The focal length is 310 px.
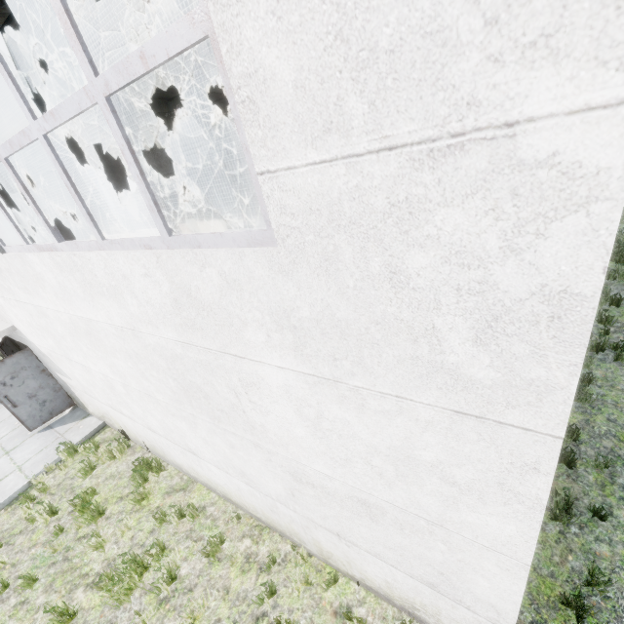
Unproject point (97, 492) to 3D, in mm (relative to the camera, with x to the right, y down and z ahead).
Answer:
(-4482, 3770, 6504)

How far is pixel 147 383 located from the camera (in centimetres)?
448

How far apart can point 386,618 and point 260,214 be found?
1863 cm

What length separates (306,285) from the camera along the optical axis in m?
1.81

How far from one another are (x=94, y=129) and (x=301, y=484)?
39.8 ft

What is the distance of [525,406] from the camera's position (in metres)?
1.49

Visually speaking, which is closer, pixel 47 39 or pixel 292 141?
pixel 292 141

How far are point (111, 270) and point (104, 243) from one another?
27 cm

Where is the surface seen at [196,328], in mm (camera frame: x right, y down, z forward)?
(-1037, 144, 2801)

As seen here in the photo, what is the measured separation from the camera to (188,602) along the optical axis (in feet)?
15.0

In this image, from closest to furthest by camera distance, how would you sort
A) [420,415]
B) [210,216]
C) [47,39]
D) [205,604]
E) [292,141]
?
[292,141] → [420,415] → [205,604] → [47,39] → [210,216]

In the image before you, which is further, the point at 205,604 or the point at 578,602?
the point at 205,604

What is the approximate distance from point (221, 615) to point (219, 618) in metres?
0.04

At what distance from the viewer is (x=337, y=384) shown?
2158 mm

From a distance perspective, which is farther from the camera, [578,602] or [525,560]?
[578,602]

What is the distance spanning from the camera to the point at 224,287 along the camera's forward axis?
224cm

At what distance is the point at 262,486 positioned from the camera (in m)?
4.22

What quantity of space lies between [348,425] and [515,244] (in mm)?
1706

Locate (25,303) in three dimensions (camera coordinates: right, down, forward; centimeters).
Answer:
(-533, -15, 582)

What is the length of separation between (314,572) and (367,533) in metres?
2.05

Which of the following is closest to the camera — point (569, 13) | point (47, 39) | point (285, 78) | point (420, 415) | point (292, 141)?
point (569, 13)

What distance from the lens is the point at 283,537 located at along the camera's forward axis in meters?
5.04

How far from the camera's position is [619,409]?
5602mm
